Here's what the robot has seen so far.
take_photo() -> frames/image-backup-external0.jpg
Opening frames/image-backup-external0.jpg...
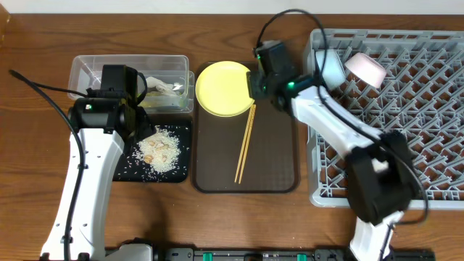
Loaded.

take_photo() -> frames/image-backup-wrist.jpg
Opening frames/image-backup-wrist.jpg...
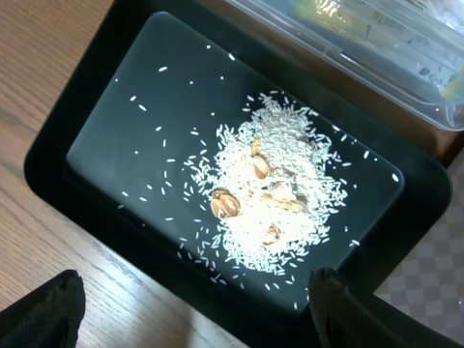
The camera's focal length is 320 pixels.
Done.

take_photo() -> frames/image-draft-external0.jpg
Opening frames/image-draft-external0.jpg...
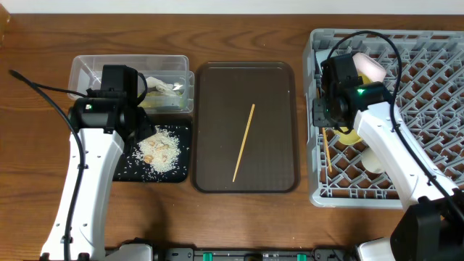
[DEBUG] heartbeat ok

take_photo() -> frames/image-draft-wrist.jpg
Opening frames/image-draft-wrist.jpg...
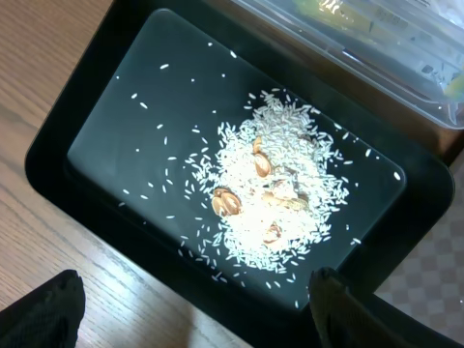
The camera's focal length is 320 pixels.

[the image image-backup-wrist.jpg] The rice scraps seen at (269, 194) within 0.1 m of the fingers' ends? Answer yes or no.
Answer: No.
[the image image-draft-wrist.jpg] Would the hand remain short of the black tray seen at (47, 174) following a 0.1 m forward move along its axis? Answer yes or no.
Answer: Yes.
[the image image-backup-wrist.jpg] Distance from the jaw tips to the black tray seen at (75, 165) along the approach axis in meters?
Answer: Roughly 0.186 m.
